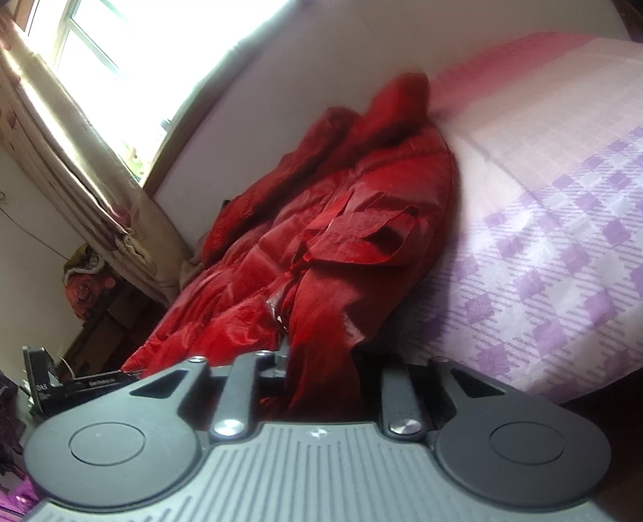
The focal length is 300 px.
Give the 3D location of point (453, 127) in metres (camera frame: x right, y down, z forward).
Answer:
(0.148, -0.154, 0.281)

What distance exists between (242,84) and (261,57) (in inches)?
3.84

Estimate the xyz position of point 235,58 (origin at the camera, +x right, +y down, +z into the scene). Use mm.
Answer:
(-222, -580, 666)

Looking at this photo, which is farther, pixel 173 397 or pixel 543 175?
pixel 543 175

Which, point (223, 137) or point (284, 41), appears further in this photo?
point (223, 137)

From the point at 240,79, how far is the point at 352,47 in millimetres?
324

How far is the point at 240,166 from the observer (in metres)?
0.89

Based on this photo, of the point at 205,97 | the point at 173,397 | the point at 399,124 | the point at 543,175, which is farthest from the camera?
the point at 205,97

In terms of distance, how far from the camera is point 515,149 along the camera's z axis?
0.565ft

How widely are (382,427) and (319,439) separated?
0.01 metres

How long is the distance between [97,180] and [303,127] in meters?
0.92

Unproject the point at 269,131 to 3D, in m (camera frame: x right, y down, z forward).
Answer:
(-0.131, -0.385, 0.779)

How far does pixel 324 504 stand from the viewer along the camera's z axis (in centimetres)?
3.8

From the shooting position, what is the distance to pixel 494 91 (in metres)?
0.28

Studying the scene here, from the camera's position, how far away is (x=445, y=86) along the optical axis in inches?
16.60

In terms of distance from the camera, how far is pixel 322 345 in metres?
0.10

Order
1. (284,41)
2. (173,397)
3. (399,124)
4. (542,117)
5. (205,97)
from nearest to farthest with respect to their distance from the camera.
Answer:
1. (173,397)
2. (542,117)
3. (399,124)
4. (284,41)
5. (205,97)

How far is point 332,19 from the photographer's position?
52.8cm

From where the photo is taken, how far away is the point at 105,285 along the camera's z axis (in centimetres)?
119.4

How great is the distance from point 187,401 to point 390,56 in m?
0.74

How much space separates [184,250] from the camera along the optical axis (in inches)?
46.92

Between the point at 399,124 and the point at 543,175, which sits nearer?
the point at 543,175

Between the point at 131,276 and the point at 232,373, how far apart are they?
133.1 centimetres
